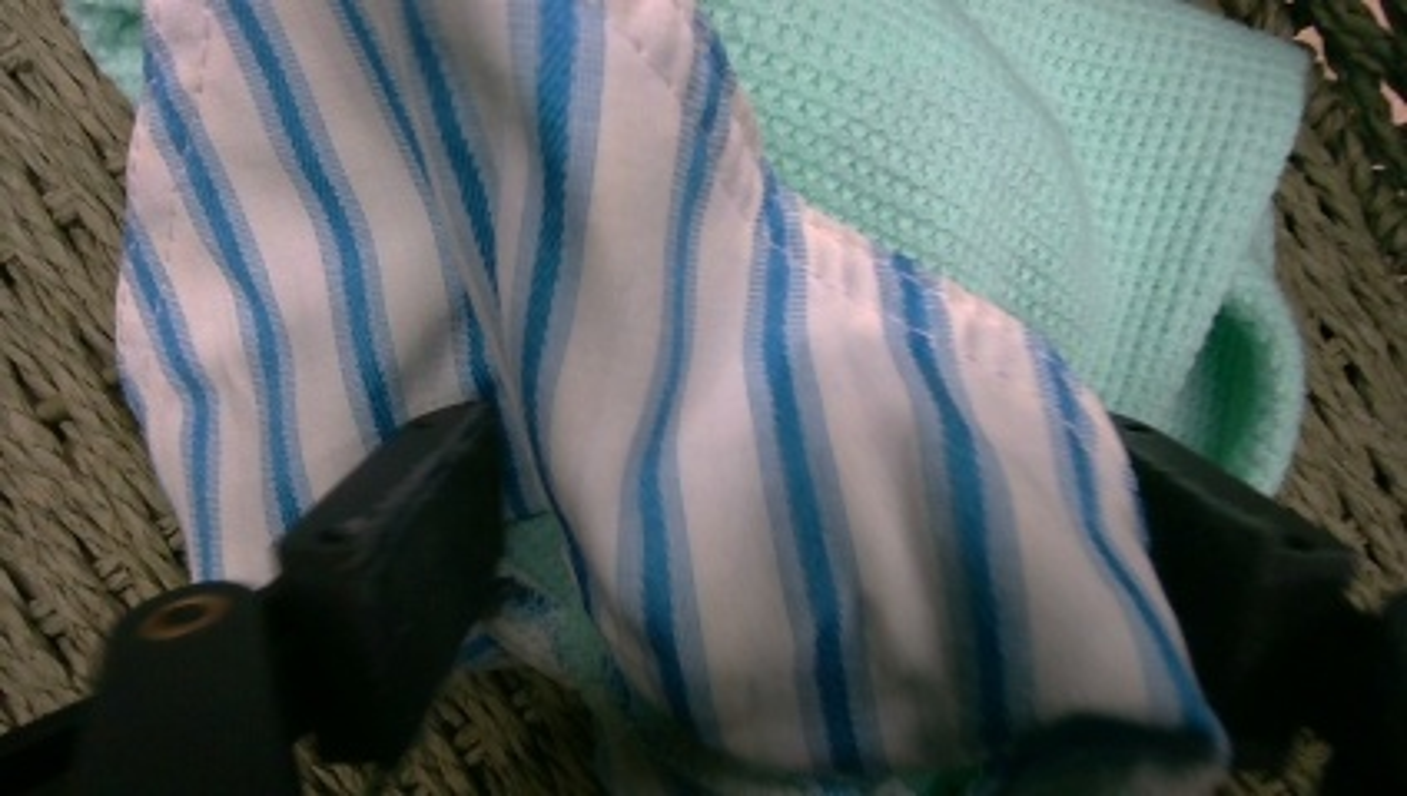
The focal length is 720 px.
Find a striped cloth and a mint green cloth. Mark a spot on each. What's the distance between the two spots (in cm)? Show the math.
Striped cloth: at (462, 210), depth ~ 7.7 cm
Mint green cloth: at (1043, 140), depth ~ 9.6 cm
Gap across the image ~ 7.2 cm
Depth gap = 9.6 - 7.7 = 1.9 cm
Straight-line distance = sqrt(gap across the image**2 + depth gap**2) = sqrt(7.2**2 + 1.9**2) = 7.4 cm
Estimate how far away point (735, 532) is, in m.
0.068
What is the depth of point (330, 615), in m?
0.061
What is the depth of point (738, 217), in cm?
6.8
